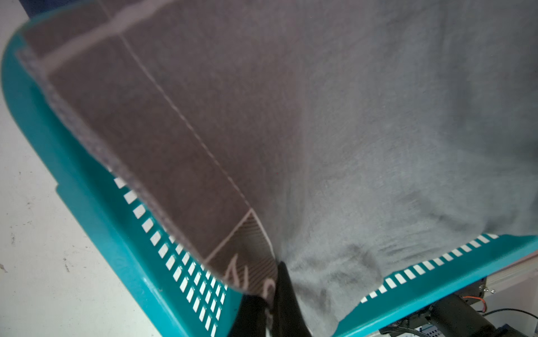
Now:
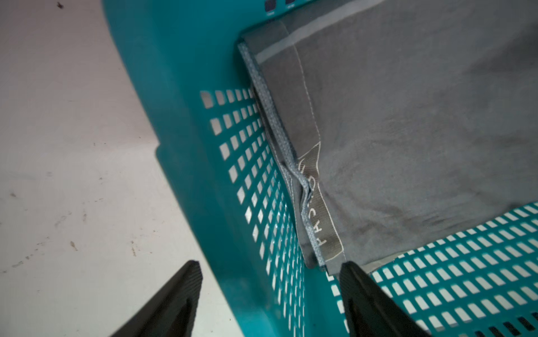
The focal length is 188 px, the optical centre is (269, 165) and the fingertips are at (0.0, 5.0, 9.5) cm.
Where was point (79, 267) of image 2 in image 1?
[10, 288]
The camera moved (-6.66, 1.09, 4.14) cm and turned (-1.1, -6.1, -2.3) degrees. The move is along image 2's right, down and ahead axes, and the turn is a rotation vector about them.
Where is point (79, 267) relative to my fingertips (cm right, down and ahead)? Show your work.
Match in image 1: (10, 288)
Lens distortion: small
Without the rotation = (10, 288) rotated by (1.1, 6.1, 2.3) degrees = (59, 259)
Shift in x = 59 - 79 = -20 px
Pixels from centre = 59 - 269 = -210 px
Depth = (focal length * move right - pixels from centre * move ahead) / shift = (188 * (-6.66) - (-210) * 4.14) / (-20) = (-1252.08 - (-869.4)) / (-20) = -382.68 / (-20) = 19.1 cm
Right of the camera: about -19.3 cm
Down from the camera: about 9.7 cm
Offset = (right, down, depth) - fingertips = (-19.3, 9.7, 19.1) - (0.0, 5.0, 9.5) = (-19.3, 4.7, 9.6) cm
If I closed now, would that point be between the fingertips? no
